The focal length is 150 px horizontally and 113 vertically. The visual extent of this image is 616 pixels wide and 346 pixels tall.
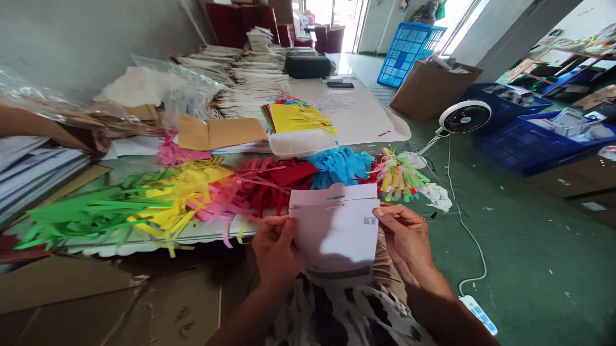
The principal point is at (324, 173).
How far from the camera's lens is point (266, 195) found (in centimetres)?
37.2

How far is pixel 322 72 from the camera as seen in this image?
0.99 m

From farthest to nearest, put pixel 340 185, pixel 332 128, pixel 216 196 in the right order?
pixel 332 128 > pixel 216 196 > pixel 340 185

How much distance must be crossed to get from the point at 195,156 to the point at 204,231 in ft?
1.00

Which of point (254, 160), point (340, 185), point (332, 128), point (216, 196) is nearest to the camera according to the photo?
point (340, 185)

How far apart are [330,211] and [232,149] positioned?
0.43 meters

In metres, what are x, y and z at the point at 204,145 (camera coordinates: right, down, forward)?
(-0.337, -0.105, 0.426)

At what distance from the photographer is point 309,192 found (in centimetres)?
22.6

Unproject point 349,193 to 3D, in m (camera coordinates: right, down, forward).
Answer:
(0.042, 0.042, 0.243)

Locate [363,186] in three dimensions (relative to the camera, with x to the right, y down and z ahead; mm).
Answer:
(65, 27, 243)

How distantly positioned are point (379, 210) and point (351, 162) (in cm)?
23.3

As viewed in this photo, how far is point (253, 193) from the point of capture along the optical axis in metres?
0.37

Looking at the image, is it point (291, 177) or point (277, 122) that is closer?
point (291, 177)

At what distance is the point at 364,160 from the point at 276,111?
0.35m

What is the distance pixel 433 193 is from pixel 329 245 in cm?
34.2

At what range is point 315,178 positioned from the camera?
1.436 feet

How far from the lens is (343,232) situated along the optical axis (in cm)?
27.0

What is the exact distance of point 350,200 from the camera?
0.25m

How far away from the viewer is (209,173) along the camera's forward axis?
14.95 inches

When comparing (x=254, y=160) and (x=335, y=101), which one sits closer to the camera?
(x=254, y=160)

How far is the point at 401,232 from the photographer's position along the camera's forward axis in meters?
0.23

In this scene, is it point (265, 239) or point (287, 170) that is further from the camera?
point (287, 170)

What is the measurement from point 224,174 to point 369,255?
16.27 inches
